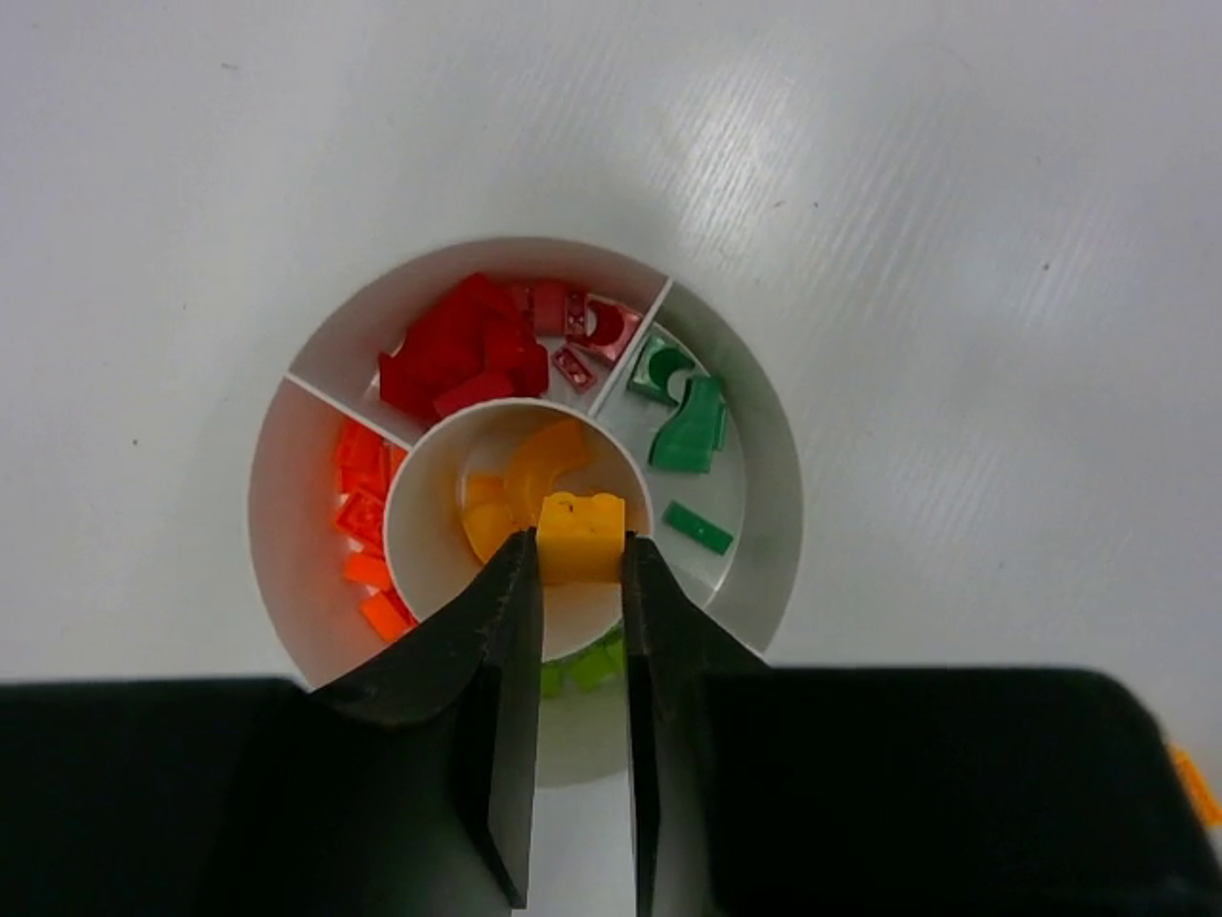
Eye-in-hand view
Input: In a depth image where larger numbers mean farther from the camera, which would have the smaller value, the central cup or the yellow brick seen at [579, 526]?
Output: the yellow brick
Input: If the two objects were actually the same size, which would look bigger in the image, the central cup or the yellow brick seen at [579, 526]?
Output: the yellow brick
